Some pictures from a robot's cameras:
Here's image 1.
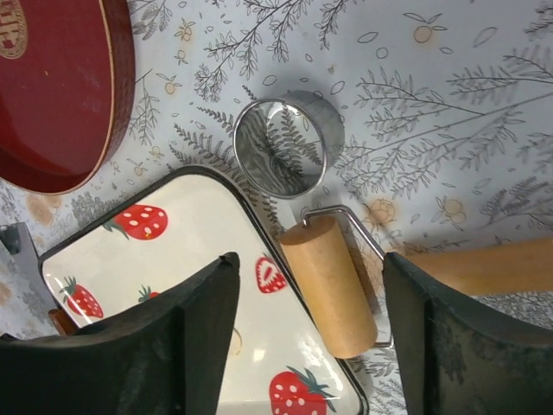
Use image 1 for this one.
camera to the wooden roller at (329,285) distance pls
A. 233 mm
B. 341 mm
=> A.
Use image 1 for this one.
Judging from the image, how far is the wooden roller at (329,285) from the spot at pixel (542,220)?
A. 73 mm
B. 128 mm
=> B.
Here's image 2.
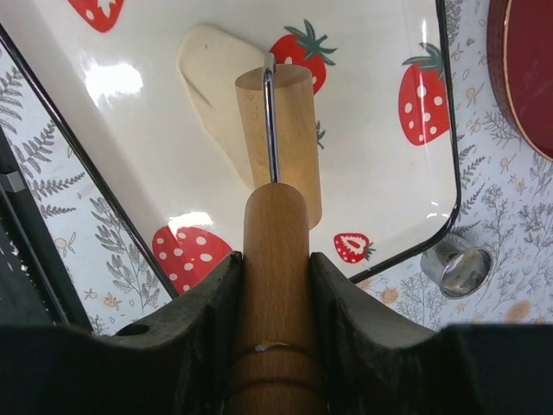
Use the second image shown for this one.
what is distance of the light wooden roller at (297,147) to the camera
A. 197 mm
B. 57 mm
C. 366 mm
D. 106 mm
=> A.
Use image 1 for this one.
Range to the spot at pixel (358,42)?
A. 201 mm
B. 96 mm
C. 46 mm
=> A.
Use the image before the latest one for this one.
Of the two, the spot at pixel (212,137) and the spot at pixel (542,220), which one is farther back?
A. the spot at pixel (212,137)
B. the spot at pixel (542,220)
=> A.
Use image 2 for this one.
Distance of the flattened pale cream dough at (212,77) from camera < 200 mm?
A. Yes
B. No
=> B.
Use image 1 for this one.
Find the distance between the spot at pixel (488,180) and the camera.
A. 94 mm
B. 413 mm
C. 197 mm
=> C.
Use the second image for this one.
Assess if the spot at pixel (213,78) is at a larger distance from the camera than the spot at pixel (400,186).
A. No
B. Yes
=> A.
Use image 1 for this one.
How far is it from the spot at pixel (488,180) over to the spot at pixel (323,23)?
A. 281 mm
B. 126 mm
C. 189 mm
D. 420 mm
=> B.
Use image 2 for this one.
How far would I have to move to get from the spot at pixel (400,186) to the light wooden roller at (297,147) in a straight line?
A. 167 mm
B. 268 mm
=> A.
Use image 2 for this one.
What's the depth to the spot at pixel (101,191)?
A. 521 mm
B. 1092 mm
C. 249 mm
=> C.
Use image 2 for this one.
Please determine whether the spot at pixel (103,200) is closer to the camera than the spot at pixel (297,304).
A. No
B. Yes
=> A.
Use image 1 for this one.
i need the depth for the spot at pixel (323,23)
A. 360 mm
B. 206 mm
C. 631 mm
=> B.
